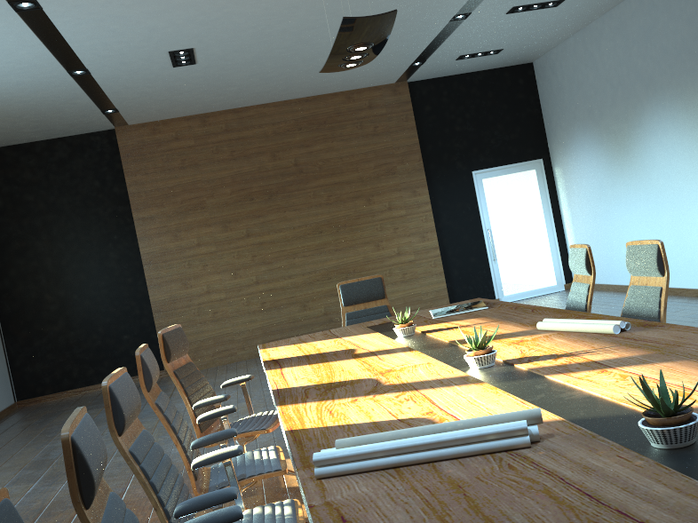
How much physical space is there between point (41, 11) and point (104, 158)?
5.33 m

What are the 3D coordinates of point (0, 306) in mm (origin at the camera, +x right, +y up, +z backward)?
(-4965, -646, -11402)

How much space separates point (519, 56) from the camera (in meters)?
11.9

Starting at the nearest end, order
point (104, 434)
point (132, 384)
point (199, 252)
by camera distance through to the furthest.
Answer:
point (132, 384)
point (104, 434)
point (199, 252)

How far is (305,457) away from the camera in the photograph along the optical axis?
2.46 meters

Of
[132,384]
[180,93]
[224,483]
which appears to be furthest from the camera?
[180,93]

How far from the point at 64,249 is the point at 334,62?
7.86m

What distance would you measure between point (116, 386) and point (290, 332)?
357 inches

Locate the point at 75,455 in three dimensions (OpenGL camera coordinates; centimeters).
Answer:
(-66, -47, -192)

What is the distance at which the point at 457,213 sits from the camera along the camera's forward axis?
40.6ft

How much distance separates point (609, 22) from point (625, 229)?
2747mm

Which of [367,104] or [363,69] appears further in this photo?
[367,104]

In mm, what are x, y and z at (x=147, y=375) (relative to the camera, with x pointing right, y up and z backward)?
(-946, -536, -3741)

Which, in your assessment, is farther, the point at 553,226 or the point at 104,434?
the point at 553,226

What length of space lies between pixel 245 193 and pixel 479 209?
12.0 ft

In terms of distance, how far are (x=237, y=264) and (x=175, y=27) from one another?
16.0 feet

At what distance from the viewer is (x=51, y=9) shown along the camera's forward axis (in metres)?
6.40

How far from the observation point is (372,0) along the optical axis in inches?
304

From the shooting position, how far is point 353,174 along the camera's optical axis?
1205 cm

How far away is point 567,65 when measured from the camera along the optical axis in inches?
450

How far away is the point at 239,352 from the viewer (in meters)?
11.8

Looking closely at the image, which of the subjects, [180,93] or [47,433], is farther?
[180,93]

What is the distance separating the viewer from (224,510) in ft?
8.09
